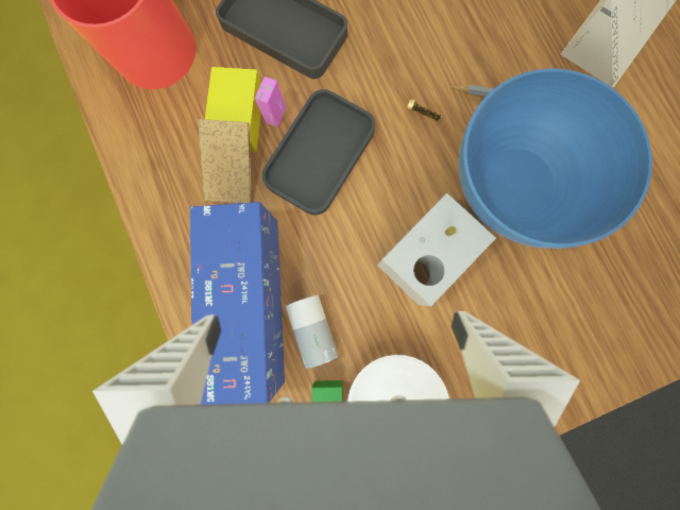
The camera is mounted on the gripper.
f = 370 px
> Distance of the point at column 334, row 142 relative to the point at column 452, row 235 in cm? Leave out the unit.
16.0
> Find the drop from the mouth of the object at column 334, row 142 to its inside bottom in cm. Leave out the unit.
0.9
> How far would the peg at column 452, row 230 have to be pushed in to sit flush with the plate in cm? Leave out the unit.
1.1
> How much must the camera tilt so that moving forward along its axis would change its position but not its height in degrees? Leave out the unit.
83
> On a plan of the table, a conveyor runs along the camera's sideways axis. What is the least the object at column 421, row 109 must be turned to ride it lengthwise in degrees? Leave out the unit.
27
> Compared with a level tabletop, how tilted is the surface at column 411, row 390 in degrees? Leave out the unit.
1
